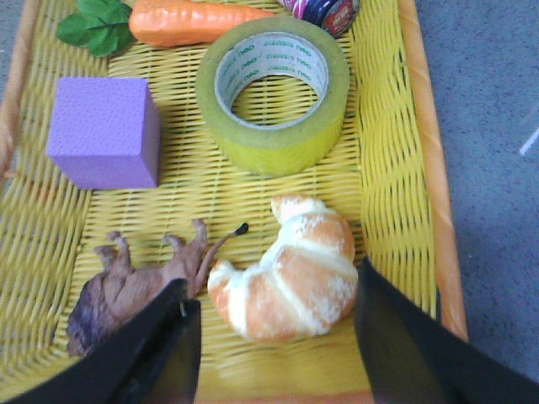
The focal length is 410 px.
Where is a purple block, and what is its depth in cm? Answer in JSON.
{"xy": [105, 125], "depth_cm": 28.0}
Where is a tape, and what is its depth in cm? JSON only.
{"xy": [257, 50], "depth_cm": 32.3}
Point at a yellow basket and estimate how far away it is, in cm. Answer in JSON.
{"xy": [382, 178], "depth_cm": 28.9}
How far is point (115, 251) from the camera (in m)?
0.303
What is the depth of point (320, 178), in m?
0.319
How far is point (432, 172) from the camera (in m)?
0.248
